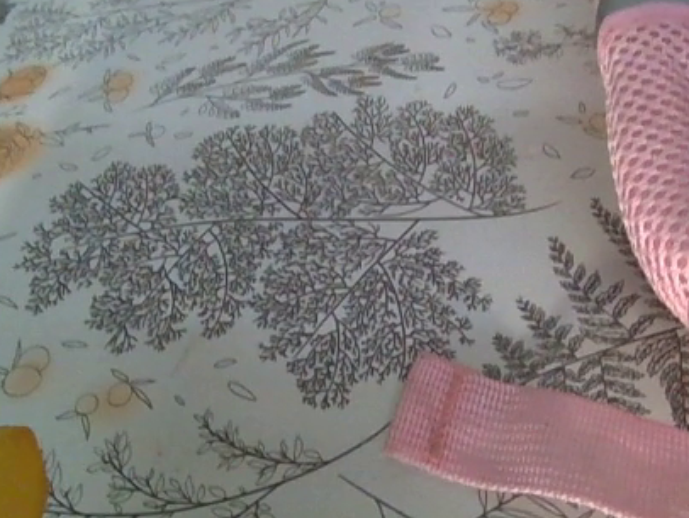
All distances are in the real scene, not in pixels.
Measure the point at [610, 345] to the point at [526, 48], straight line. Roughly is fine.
~4 in
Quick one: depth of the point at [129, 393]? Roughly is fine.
~7 in
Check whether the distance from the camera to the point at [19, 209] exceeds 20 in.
no
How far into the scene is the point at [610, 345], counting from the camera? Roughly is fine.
~6 in
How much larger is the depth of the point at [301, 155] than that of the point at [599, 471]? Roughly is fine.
~3 in
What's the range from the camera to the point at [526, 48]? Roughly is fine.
~9 in
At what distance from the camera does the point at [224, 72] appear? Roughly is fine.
~10 in
